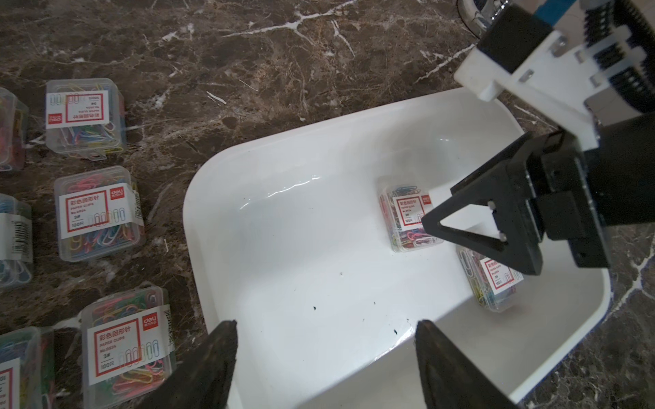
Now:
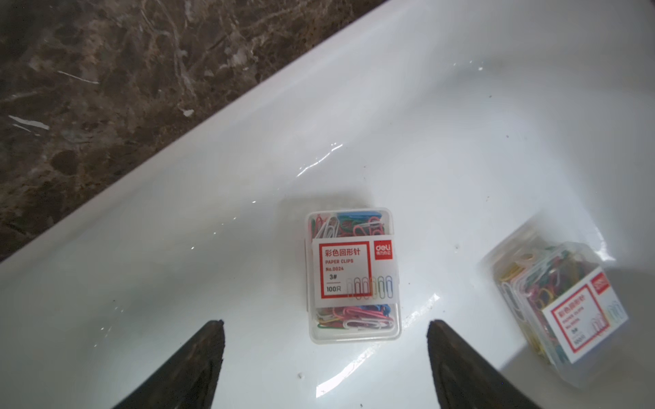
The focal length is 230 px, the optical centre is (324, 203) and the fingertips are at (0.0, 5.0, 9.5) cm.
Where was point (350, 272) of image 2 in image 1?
[414, 212]
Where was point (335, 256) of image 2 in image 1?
[405, 204]
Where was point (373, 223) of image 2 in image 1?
[415, 189]
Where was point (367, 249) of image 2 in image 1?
[419, 200]
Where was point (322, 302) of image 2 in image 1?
[405, 228]
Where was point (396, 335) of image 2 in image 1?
[436, 246]
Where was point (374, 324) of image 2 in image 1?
[428, 241]
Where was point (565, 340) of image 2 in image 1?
[491, 281]
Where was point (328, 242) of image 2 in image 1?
[400, 198]
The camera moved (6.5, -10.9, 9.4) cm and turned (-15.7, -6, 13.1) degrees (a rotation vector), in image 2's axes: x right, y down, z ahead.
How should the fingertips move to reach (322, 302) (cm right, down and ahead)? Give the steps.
Same point in image 1: (405, 228)
Lens distortion: small
Corrected for the turn = (405, 228) rotated by (15.7, 6, -13.1) degrees = (431, 141)
Parallax in y = 141 - 302 = -161 px
Pixels from centre = 141 - 203 = -62 px
Depth = (focal length * move down - pixels from centre * move ahead) / parallax = (230 * (-10.9) - (-62) * 9.4) / (-161) = (-2507 - (-582.8)) / (-161) = -1924.2 / (-161) = 12.0 cm
Right of the camera: about -0.1 cm
Down from the camera: about 4.8 cm
Offset = (right, down, depth) - fingertips = (-0.1, 4.8, 12.0) - (0.0, 5.0, 9.5) = (-0.1, -0.2, 2.5) cm
Between the fingers? no
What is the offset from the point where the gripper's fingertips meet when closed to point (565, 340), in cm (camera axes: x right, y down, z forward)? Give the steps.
Same point in image 1: (491, 281)
Lens distortion: small
Corrected for the turn = (491, 281) rotated by (15.7, 6, -13.1) degrees = (532, 175)
Parallax in y = 175 - 340 = -165 px
Pixels from centre = 175 - 203 = -28 px
Depth = (focal length * move down - pixels from centre * move ahead) / parallax = (230 * (-10.9) - (-28) * 9.4) / (-165) = (-2507 - (-263.2)) / (-165) = -2243.8 / (-165) = 13.6 cm
Right of the camera: about 14.3 cm
Down from the camera: about 7.6 cm
Offset = (right, down, depth) - fingertips = (14.3, 7.6, 13.6) - (0.0, 5.0, 9.5) = (14.3, 2.6, 4.1) cm
Between the fingers? no
